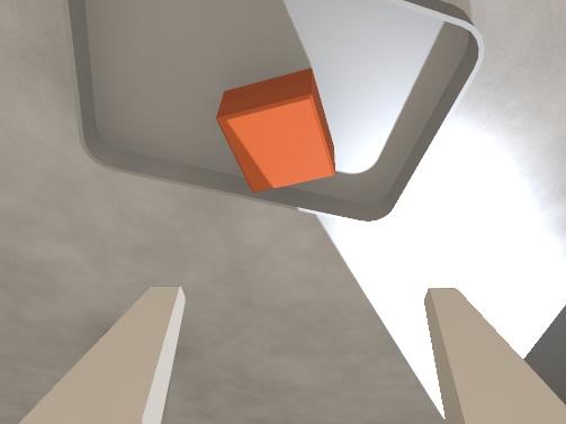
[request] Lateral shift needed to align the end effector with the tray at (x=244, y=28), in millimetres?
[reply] 26 millimetres left
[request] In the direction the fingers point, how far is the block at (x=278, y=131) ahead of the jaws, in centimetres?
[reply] 9.3 centimetres
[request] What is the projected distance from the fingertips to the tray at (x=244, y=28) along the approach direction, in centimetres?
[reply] 12.1 centimetres
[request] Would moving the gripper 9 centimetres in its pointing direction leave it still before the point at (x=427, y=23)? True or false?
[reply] True
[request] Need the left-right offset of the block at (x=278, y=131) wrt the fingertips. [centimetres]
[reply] 1.3 centimetres left
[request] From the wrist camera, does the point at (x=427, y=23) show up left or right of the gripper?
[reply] Right
